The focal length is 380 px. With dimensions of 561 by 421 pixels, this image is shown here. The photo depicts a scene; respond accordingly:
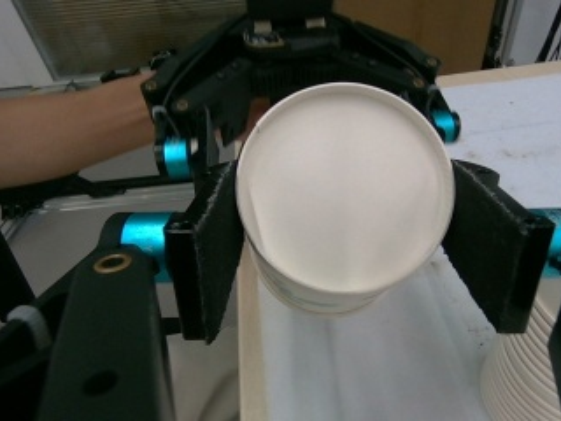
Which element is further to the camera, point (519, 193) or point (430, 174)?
point (519, 193)

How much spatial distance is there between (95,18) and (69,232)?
4.750 ft

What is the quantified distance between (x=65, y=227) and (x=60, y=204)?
0.155 meters

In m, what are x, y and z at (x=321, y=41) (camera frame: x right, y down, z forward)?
(0.020, -0.082, 0.183)

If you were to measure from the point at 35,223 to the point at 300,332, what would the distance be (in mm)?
1467

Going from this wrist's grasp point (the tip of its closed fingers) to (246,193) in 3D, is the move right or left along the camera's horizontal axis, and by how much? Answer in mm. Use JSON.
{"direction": "left", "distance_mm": 26}

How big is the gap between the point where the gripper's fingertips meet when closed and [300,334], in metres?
0.175

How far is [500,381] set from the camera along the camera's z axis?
19.0 cm

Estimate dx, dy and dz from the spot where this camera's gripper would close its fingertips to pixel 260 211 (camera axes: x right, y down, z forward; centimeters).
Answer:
(-2.3, -0.6, -1.4)

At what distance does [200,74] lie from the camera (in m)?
0.185

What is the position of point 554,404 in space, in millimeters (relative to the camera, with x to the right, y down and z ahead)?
(124, 88, 161)

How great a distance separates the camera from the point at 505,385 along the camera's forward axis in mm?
185

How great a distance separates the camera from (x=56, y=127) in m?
0.301

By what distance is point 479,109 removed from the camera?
0.480 meters

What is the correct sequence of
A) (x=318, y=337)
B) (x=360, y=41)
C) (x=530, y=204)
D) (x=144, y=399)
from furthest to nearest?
(x=530, y=204), (x=318, y=337), (x=360, y=41), (x=144, y=399)

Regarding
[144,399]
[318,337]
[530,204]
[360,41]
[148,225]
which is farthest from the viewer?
[530,204]

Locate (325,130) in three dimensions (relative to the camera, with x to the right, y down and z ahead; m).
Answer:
(0.012, -0.021, 0.098)

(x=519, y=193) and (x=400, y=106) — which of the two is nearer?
(x=400, y=106)

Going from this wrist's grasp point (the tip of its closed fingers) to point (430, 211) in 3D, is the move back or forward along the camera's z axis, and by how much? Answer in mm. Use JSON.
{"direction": "back", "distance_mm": 17}

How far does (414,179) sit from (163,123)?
0.108 metres

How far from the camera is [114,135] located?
30.1 centimetres

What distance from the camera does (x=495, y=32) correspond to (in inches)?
70.84

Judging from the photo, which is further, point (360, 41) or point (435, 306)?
point (435, 306)

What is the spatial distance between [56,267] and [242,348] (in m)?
1.184

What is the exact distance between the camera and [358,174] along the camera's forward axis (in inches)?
3.82

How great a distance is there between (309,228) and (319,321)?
19.2cm

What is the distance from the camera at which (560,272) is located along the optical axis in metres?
0.073
